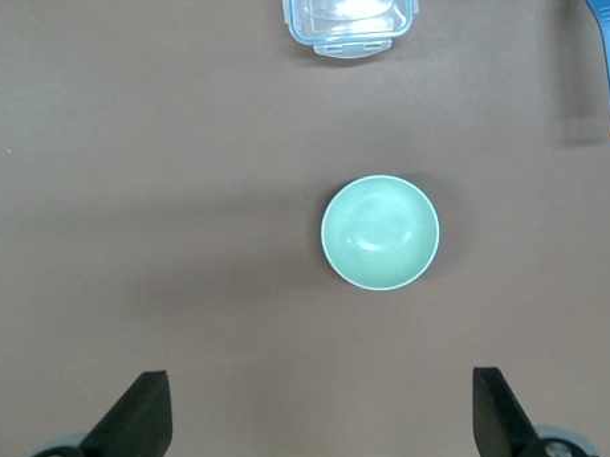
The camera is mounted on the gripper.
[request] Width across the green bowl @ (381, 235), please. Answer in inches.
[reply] 5.5 in or so.
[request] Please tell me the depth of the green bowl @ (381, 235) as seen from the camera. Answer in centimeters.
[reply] About 62.9 cm from the camera.
